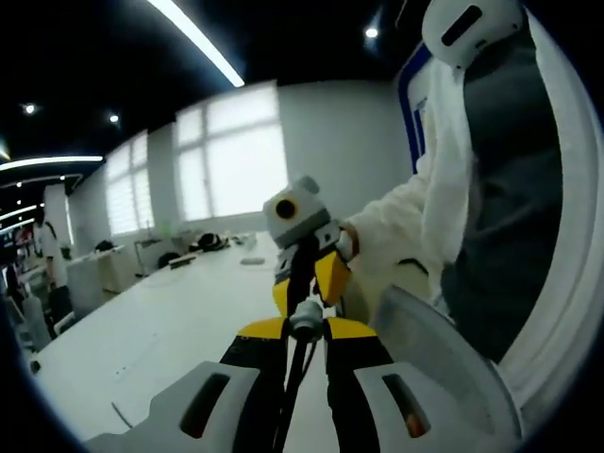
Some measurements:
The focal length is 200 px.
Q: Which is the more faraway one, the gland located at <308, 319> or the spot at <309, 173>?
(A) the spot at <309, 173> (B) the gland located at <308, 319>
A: A
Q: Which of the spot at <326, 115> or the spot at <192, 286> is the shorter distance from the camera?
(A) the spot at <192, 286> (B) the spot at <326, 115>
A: A
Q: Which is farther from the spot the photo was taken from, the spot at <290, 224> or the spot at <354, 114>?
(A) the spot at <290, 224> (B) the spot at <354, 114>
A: B
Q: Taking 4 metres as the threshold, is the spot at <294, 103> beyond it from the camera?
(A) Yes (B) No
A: B
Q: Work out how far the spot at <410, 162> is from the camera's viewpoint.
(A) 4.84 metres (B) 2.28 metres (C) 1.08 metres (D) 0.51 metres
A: B
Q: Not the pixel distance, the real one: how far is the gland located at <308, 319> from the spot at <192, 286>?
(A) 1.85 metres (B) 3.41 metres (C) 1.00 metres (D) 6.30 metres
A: C
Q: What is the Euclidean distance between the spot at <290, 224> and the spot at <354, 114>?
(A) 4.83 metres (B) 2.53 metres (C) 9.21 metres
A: B
